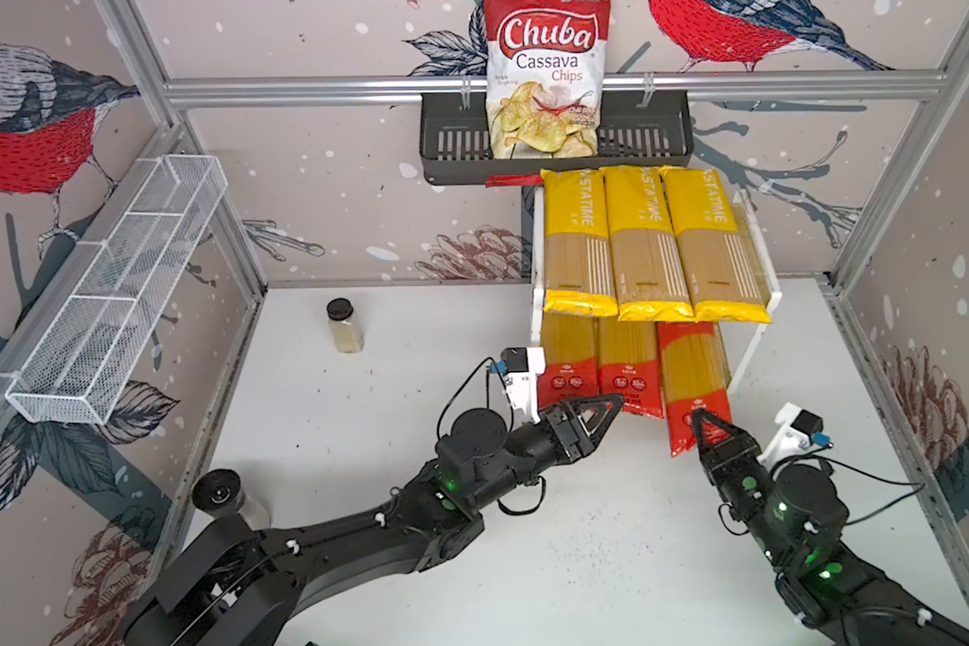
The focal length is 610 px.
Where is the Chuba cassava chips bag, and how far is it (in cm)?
(535, 115), 89.0 cm
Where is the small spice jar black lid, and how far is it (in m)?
(348, 334), 1.089 m
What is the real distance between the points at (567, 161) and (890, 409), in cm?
74.3
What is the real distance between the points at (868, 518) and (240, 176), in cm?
106.9
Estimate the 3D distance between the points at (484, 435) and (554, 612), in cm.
36.8
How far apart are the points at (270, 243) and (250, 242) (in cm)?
3.8
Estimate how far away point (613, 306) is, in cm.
72.8
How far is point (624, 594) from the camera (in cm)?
85.0
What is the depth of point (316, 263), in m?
1.238
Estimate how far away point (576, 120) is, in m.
0.883
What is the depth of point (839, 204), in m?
1.149
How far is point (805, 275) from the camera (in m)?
1.280
